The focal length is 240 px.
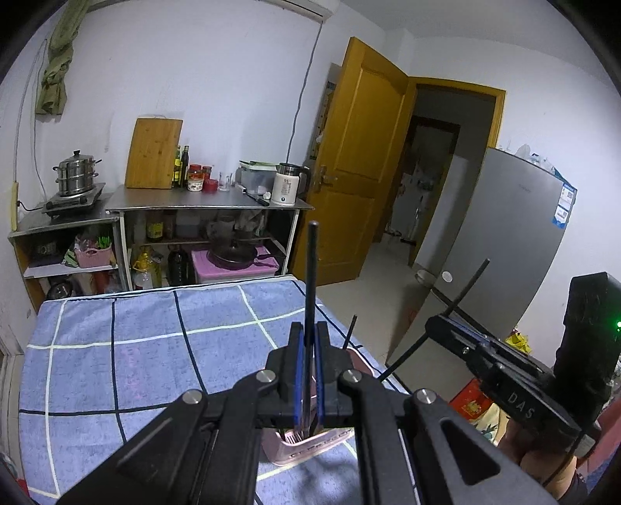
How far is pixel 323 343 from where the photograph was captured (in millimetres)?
99

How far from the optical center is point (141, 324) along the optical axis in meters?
0.401

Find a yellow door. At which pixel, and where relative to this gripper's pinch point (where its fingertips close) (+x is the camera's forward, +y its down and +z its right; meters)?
[357, 175], offset (1.493, -0.701, 0.368)

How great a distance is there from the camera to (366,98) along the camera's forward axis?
4.212 ft

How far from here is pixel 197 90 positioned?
1051 millimetres

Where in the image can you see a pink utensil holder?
(307, 447)

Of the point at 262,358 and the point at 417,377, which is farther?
the point at 417,377

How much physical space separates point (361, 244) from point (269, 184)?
1.021 m

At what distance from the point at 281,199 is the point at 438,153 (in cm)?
268.4

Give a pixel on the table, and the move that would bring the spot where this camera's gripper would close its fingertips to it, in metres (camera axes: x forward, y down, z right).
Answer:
(117,369), offset (0.164, 0.147, -0.337)

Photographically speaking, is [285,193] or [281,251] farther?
[281,251]

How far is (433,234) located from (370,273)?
1044 millimetres

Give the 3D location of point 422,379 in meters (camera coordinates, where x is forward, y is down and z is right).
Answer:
(1.180, 0.659, 0.676)

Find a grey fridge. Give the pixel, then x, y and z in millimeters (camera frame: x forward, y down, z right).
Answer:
(497, 249), at (803, -79, 835)

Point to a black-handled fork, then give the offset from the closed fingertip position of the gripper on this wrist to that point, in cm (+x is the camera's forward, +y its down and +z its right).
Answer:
[311, 272], offset (-2.7, -3.2, 0.2)

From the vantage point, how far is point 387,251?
326.2 centimetres

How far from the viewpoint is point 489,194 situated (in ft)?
2.627

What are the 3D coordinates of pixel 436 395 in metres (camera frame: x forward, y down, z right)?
(0.062, 0.042, 0.042)

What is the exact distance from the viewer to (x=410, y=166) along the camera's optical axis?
319.3 centimetres

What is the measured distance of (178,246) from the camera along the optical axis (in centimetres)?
143.3

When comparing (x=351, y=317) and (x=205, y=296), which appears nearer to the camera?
(x=205, y=296)

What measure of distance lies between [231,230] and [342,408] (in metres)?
1.593
